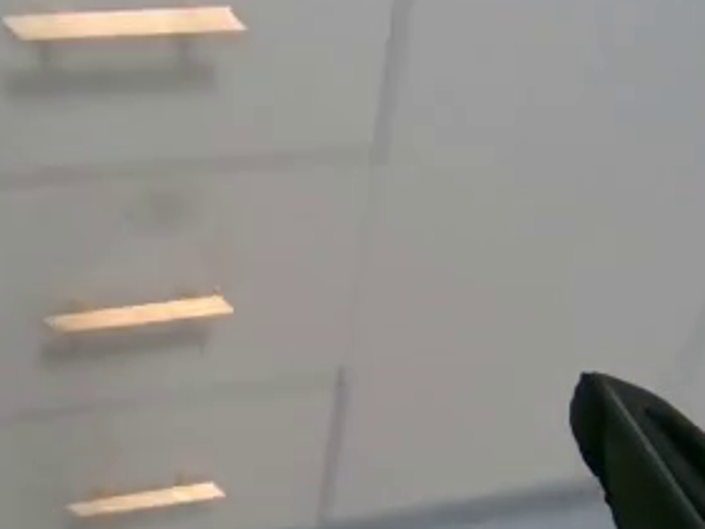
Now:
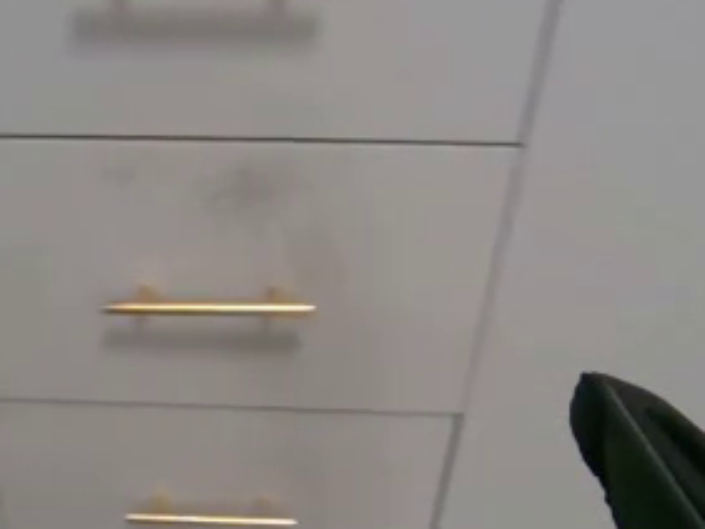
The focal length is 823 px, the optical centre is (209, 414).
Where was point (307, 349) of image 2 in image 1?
[223, 340]
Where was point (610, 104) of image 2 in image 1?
[442, 116]
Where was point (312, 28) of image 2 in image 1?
[211, 73]
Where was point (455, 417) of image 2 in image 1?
[339, 377]
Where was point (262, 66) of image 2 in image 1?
[171, 104]
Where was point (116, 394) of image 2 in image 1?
[48, 402]
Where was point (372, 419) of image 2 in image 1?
[272, 391]
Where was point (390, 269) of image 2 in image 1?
[282, 263]
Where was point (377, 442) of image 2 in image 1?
[276, 409]
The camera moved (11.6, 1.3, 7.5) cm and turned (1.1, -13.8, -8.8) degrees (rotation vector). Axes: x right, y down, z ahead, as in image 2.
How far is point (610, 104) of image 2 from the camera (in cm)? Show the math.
Same point in image 1: (442, 116)
Lens distortion: small
Corrected for the turn = (442, 116) rotated by (-1.1, 13.8, 8.8) degrees = (722, 161)
Disparity in x = 722 - 610 = 112 px
Pixels from centre = 722 - 209 = 513 px
Depth = (focal length * move right - pixels from centre * move ahead) / disparity = (823 * 11.6 - 513 * 7.5) / 112 = (9546.8 - 3847.5) / 112 = 5699.3 / 112 = 50.9 cm
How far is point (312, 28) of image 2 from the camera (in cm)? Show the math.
Same point in image 1: (211, 73)
Lens distortion: small
Corrected for the turn = (211, 73) rotated by (-1.1, 13.8, 8.8) degrees = (465, 99)
Disparity in x = 465 - 312 = 153 px
Pixels from centre = 465 - 209 = 256 px
Depth = (focal length * move right - pixels from centre * move ahead) / disparity = (823 * 11.6 - 256 * 7.5) / 153 = (9546.8 - 1920) / 153 = 7626.8 / 153 = 49.8 cm
